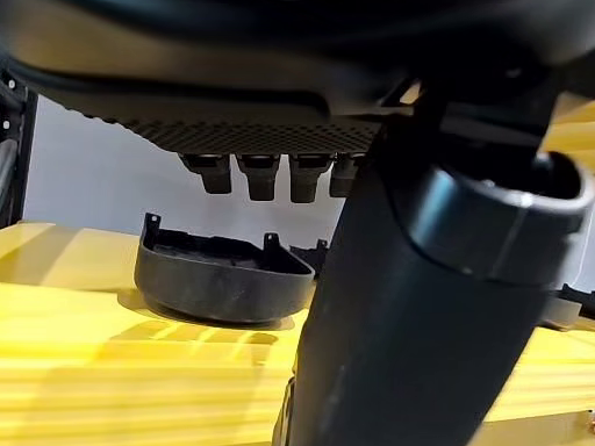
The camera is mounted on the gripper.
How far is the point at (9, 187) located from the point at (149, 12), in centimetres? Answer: 63.8 centimetres
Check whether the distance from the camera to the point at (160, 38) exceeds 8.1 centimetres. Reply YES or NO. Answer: NO
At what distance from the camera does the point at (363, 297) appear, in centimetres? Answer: 6.2 centimetres
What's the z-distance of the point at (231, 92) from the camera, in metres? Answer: 0.059 metres
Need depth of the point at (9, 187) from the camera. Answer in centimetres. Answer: 52.5 centimetres
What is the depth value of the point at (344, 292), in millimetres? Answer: 66 millimetres
